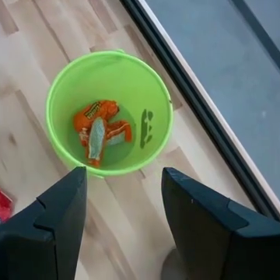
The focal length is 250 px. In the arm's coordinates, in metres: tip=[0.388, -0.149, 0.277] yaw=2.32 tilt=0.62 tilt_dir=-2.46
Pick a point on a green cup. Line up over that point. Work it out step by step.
Green cup: pixel (108, 113)
Going straight down, the gripper lands at: (104, 198)
Offset right in the image ≈ 0.004 m
Offset up in the image ≈ 0.128 m
Image right, in the arm's axes = (cos(yaw), sin(yaw)) = (cos(2.32), sin(2.32)) = (-0.681, 0.732)
Image up, in the arm's axes = (-sin(yaw), cos(yaw)) = (-0.732, -0.681)
Move = offset right × image right + offset up × image up = 0.004 × (-0.681, 0.732) + 0.128 × (-0.732, -0.681) = (-0.096, -0.084) m
Target = tip + move = (0.388, -0.149) + (-0.096, -0.084) = (0.292, -0.233) m
Distance to move = √((-0.096)² + (-0.084)²) = 0.128 m
Already lined up (within 0.02 m)? 0.128 ≥ 0.02, so no
